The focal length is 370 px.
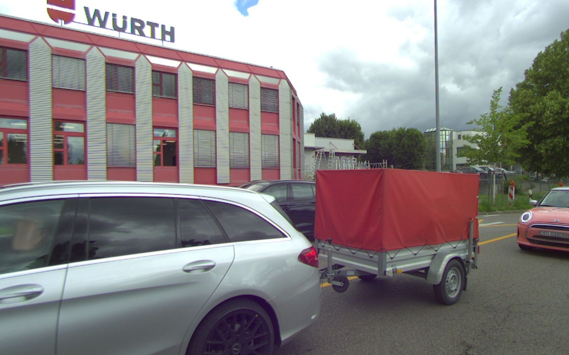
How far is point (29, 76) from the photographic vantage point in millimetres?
16154

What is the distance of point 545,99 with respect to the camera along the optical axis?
23487 millimetres

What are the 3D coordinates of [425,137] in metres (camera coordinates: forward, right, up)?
(74.61, 28.62, 7.78)

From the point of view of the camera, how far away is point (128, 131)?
18.4 metres

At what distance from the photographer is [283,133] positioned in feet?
76.9

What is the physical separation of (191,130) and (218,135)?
5.31ft

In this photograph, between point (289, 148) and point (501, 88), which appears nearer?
point (501, 88)

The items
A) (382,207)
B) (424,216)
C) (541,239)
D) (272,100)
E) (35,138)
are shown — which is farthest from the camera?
(272,100)

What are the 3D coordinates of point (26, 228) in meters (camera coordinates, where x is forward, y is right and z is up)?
(2.20, -1.50, -0.28)

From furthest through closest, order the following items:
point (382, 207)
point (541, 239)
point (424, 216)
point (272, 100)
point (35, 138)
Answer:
point (272, 100) → point (35, 138) → point (541, 239) → point (424, 216) → point (382, 207)

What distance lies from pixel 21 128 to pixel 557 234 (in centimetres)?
1904

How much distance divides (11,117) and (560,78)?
30.9m

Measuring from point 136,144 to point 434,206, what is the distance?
16.9m

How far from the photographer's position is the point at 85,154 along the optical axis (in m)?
17.4

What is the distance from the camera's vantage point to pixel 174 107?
19.7 metres

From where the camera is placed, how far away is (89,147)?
17334 millimetres

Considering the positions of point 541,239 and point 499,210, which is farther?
point 499,210

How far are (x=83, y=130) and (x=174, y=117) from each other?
14.2 feet

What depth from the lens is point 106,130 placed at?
1783 centimetres

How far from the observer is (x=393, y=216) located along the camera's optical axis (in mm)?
4070

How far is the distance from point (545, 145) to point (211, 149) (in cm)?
2068

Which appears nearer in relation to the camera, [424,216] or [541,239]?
[424,216]

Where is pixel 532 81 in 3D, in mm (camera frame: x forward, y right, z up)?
(26201, 17802, 6606)
